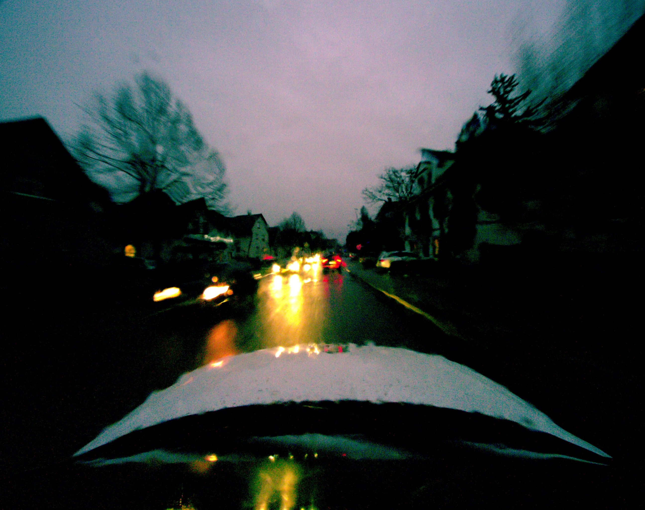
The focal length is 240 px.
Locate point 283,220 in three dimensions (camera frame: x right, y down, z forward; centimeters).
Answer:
(-872, -659, 4816)

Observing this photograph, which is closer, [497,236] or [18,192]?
[18,192]

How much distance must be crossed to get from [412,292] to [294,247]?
4109cm

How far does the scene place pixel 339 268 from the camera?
69.3 feet

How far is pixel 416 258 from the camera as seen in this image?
18110 millimetres

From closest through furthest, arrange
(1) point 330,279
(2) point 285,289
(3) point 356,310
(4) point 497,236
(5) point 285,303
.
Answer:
(3) point 356,310, (5) point 285,303, (2) point 285,289, (4) point 497,236, (1) point 330,279

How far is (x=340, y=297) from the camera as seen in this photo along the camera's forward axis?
8632 millimetres

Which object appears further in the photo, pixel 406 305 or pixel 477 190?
pixel 477 190

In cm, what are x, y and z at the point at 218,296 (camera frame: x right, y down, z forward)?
(-310, 120, 688)

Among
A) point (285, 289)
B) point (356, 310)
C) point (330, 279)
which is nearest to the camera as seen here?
point (356, 310)

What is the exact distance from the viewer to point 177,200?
11.6 m

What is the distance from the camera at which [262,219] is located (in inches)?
2114

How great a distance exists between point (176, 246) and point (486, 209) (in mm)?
27875

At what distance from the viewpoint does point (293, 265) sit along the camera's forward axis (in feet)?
70.1

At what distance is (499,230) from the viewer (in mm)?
16067

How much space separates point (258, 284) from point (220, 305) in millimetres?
2919

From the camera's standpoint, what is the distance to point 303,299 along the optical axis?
847 cm

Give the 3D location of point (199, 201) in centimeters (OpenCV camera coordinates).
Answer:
(-624, -254, 1184)

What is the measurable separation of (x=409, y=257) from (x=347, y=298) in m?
11.2

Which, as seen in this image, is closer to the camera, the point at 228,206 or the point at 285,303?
the point at 285,303

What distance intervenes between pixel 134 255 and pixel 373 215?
97.7 ft

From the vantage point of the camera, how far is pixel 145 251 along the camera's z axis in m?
25.9

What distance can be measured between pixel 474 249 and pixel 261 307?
14.9m
